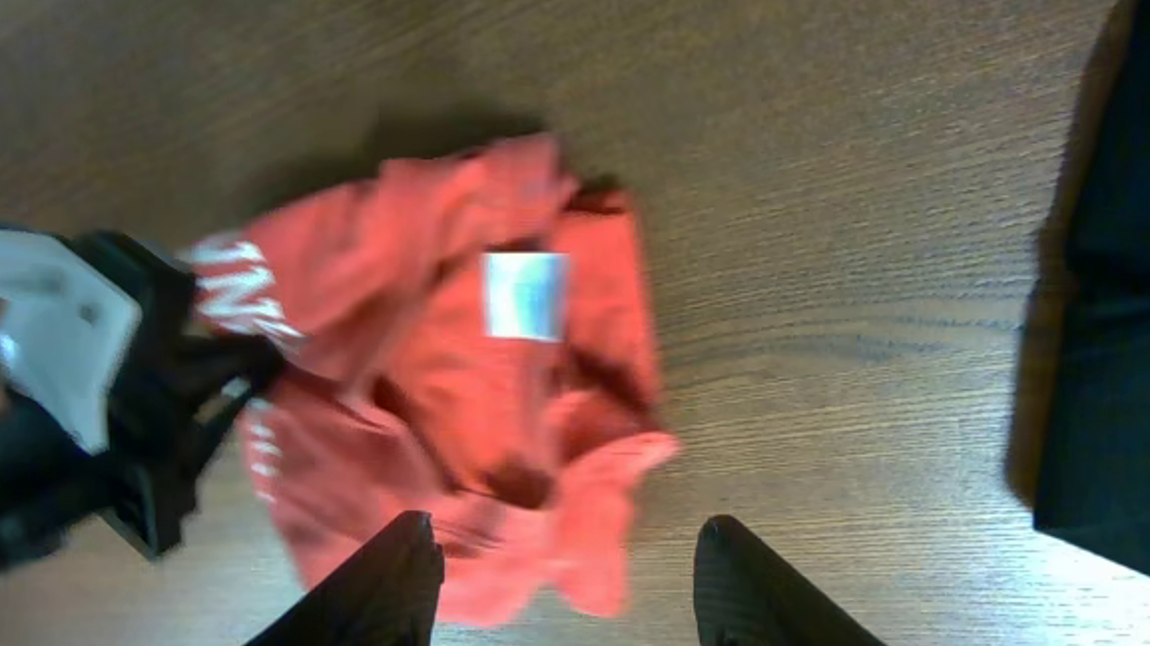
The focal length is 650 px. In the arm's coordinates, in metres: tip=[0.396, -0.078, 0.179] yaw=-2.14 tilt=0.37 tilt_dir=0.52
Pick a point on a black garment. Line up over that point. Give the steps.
Black garment: pixel (1121, 501)
Going straight down, the gripper lands at: (716, 285)
Gap right in the image ~ 0.140 m
Gap up in the image ~ -0.058 m
Image right, in the arm's axes = (cos(yaw), sin(yaw)) = (cos(-2.14), sin(-2.14)) = (-0.539, -0.842)
Image up, in the arm's axes = (-sin(yaw), cos(yaw)) = (0.842, -0.539)
Move = gap right * image right + gap up * image up = 0.140 * (-0.539, -0.842) + (-0.058) * (0.842, -0.539) = (-0.124, -0.087) m
Goal = tip + move = (0.396, -0.078) + (-0.124, -0.087) = (0.272, -0.165) m
Distance to move = sqrt((-0.124)**2 + (-0.087)**2) = 0.151 m
Already lined up (within 0.02 m)? 0.151 >= 0.02, so no
